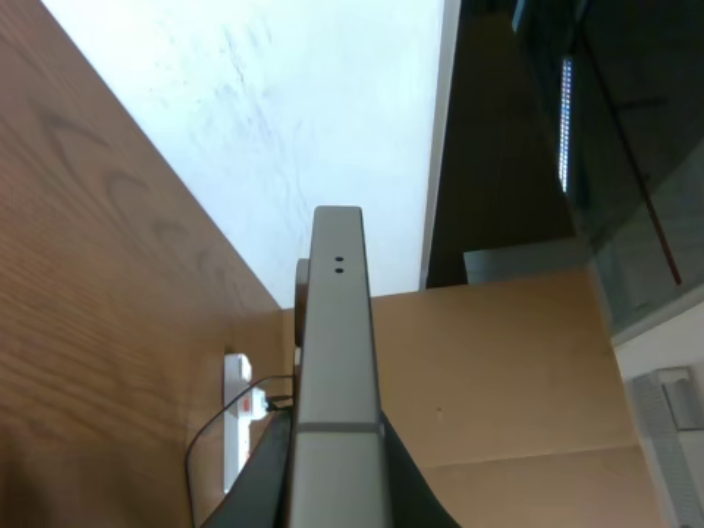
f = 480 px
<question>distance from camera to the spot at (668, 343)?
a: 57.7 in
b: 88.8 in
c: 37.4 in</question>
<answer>b</answer>
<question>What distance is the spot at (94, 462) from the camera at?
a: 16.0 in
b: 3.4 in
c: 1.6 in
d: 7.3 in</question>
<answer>a</answer>
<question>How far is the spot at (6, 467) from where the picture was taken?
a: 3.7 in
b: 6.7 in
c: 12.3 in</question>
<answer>c</answer>
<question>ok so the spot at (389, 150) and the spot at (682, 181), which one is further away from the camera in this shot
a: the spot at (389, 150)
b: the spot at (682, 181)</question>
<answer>b</answer>
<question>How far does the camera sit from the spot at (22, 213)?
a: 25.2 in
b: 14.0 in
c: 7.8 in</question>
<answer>b</answer>
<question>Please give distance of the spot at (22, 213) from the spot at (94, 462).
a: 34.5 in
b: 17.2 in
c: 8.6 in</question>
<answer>c</answer>
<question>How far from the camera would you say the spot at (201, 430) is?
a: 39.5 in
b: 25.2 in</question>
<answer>b</answer>
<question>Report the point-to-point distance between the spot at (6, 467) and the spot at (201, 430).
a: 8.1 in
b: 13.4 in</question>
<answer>b</answer>
